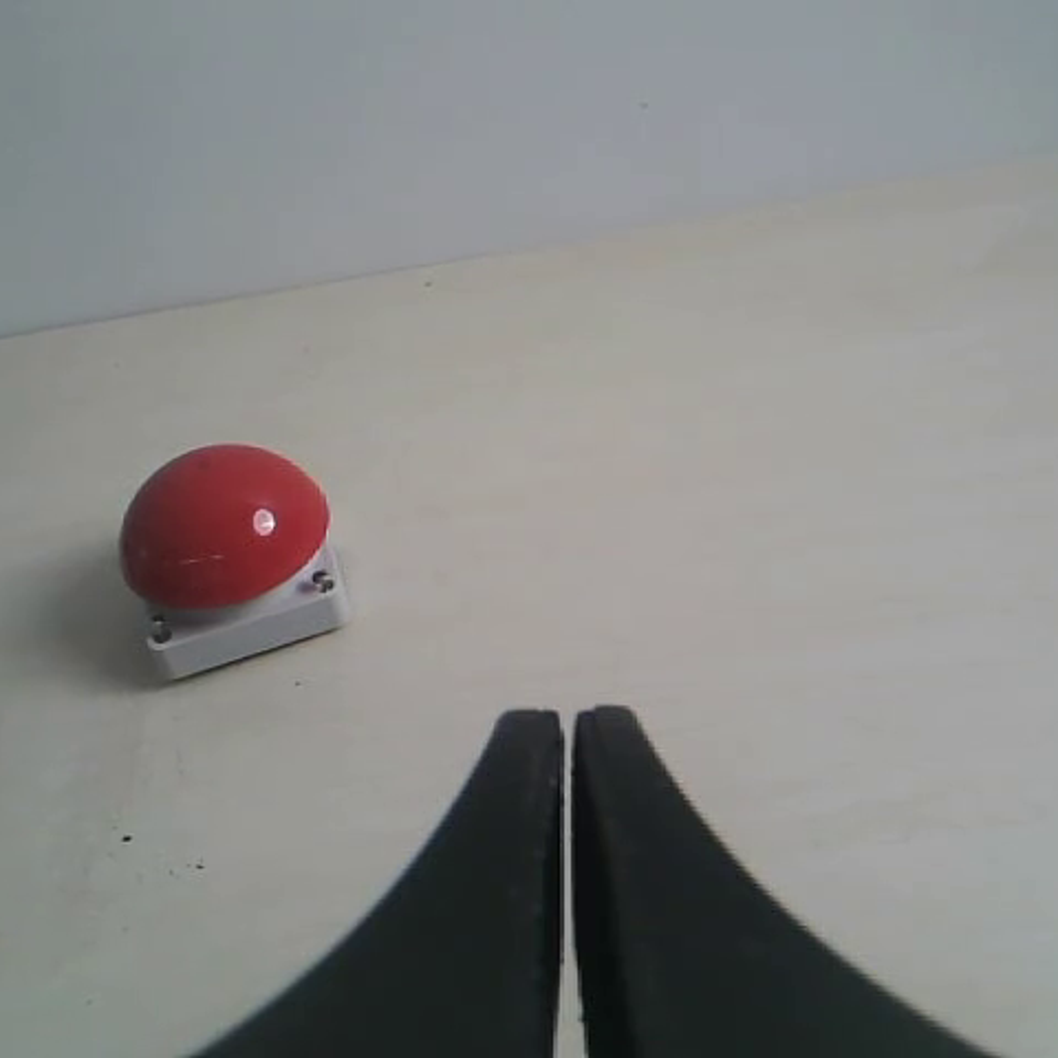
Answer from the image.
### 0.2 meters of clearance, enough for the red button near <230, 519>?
Yep.

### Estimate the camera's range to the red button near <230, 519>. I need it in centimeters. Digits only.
44.6

